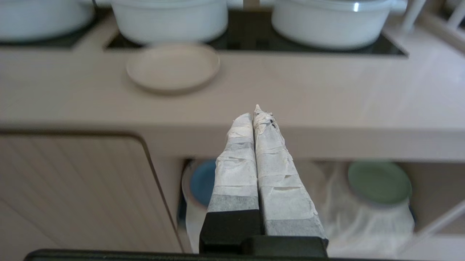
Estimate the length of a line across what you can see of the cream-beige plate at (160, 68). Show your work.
Real span ~ 19.9 cm
Endpoints: (127, 70), (219, 65)
Span in pixels = sqrt((219 - 127)**2 + (70 - 65)**2) = 92 px
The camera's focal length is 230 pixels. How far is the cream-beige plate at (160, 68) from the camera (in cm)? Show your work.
Distance = focal length * real span / span in pixels = 230 * 19.9 / 92 = 49.8 cm
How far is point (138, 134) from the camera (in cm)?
42.4
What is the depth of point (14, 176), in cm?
50.0
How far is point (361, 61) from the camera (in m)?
0.588
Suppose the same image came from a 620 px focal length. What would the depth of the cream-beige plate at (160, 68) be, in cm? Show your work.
Distance = focal length * real span / span in pixels = 620 * 19.9 / 92 = 134.1 cm
